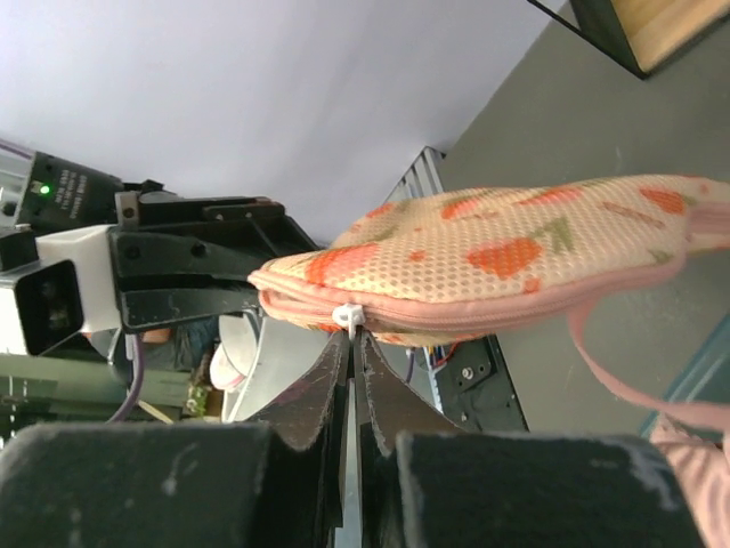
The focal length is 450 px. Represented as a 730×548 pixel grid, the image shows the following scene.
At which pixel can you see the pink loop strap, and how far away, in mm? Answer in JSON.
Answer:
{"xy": [616, 386], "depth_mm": 377}

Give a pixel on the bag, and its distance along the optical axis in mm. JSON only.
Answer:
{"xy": [502, 257], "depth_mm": 139}

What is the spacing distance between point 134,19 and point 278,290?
1.804 ft

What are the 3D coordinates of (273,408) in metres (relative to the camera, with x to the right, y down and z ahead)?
(-0.017, 0.024, 0.083)

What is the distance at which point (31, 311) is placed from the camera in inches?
8.20

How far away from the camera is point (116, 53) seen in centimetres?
56.3

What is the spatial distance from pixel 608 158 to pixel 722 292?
6.78 inches

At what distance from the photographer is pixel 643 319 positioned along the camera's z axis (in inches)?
14.99

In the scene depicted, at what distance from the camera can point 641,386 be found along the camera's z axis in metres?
0.370

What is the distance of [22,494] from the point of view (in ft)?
0.099

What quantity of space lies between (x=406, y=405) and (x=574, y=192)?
0.123m

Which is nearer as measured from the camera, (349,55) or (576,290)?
(576,290)

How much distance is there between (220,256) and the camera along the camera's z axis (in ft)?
0.768

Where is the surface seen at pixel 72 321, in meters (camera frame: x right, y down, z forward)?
(-0.156, 0.023, 0.236)

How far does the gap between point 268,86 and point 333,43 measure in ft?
0.357

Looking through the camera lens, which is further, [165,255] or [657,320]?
[657,320]

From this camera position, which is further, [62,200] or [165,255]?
[62,200]

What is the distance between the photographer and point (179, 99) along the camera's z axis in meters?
0.628

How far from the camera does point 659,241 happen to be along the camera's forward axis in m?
0.141
